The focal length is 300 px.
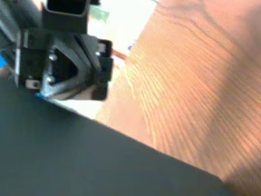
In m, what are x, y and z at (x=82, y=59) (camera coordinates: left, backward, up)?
(0.040, -0.239, 0.031)

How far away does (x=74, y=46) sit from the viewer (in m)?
0.259

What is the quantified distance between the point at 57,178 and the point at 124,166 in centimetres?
7.5

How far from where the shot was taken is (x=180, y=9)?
67.6 cm

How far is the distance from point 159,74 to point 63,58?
1.249ft

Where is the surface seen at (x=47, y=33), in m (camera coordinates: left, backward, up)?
(0.078, -0.274, 0.061)

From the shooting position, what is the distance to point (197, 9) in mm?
598

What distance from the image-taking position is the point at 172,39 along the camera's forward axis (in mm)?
647

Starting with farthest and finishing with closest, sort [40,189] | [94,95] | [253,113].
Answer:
[253,113], [94,95], [40,189]

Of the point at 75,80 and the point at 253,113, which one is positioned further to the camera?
the point at 253,113

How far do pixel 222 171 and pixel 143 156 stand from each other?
105mm

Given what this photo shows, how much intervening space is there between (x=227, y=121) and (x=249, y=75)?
59 millimetres

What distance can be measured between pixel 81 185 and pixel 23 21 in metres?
0.229

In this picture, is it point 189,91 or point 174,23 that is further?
point 174,23

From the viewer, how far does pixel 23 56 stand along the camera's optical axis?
28.3 cm

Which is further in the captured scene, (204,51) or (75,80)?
(204,51)

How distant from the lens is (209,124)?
0.400 metres

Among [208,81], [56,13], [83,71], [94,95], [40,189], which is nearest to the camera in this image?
[40,189]

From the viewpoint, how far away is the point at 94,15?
112.2 centimetres

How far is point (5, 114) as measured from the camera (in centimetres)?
23.6

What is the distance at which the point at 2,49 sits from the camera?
0.357m

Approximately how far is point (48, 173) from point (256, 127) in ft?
0.746

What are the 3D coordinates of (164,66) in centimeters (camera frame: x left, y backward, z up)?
(-6.8, -62.5, 6.4)
